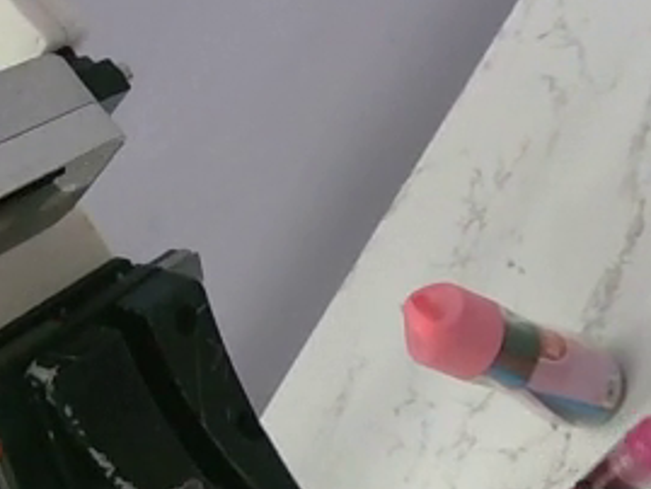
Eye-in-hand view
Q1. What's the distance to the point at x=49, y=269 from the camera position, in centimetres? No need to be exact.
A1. About 23cm from the camera.

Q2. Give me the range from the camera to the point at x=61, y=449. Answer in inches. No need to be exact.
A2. The depth is 9in.

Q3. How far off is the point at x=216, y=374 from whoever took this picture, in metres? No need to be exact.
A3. Approximately 0.24m.

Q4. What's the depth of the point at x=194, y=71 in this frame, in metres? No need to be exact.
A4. About 0.74m from the camera.

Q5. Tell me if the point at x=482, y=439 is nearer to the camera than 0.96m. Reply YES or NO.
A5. YES.

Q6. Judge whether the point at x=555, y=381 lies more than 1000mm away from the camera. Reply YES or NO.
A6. NO.

